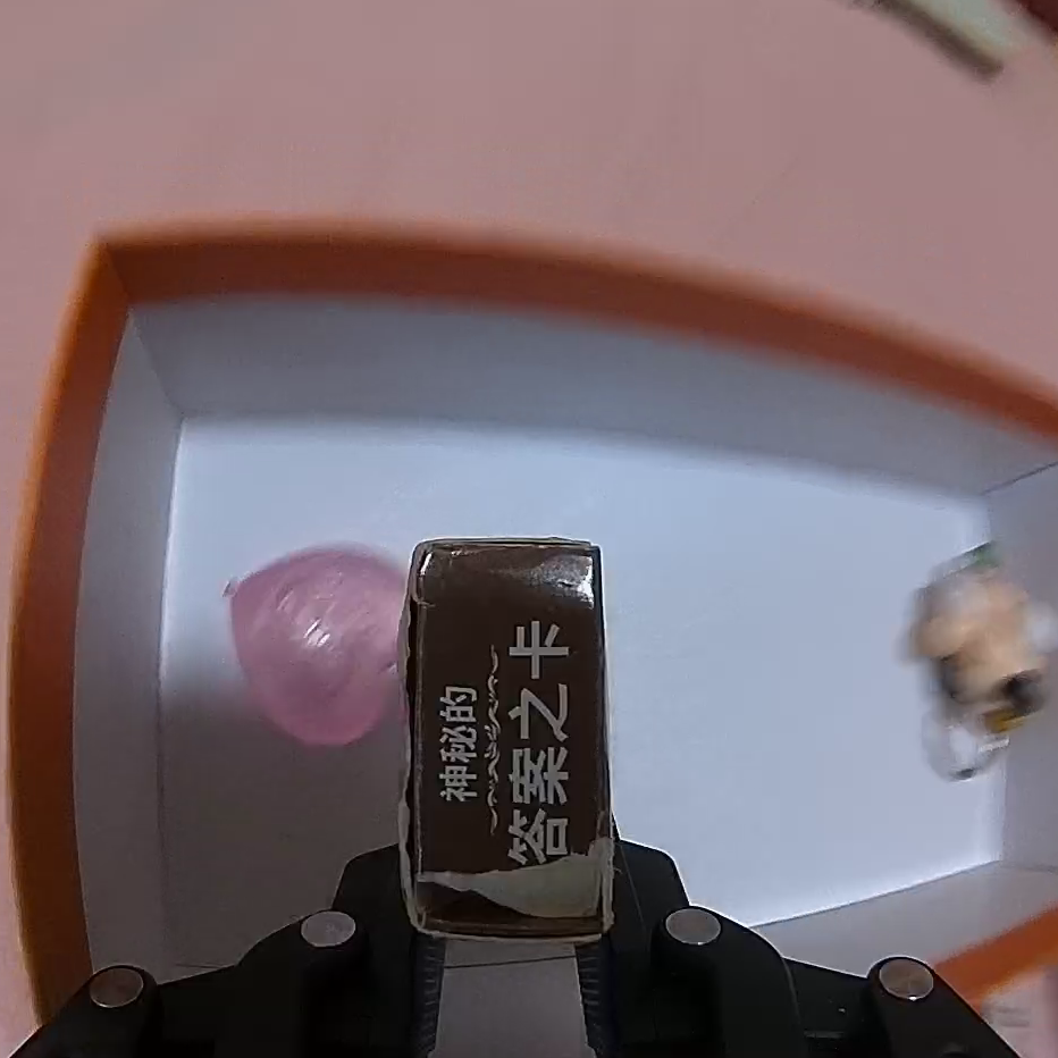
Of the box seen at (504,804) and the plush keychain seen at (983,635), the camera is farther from the plush keychain.
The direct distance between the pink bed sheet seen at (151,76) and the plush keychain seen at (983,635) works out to 289 millimetres.
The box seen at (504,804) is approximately 21 millimetres in width.
